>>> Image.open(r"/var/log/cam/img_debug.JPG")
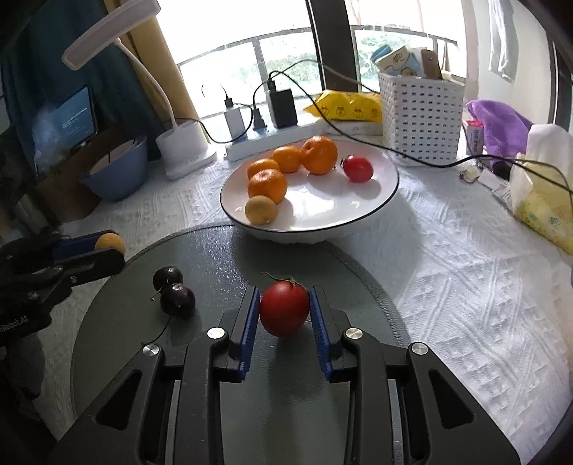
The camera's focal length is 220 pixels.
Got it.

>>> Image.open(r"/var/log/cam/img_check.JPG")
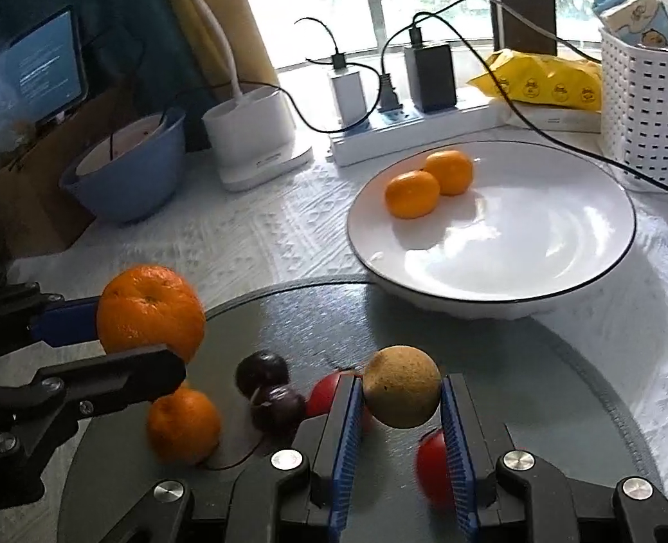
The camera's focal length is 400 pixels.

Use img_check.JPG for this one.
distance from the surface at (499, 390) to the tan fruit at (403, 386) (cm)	7.8
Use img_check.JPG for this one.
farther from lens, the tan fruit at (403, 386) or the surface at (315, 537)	tan fruit at (403, 386)
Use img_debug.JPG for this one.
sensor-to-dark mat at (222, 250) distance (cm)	19.7
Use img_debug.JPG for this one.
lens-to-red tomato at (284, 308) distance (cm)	11.0
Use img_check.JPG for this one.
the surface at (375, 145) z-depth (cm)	35.8
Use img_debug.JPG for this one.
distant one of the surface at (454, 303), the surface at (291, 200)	surface at (291, 200)
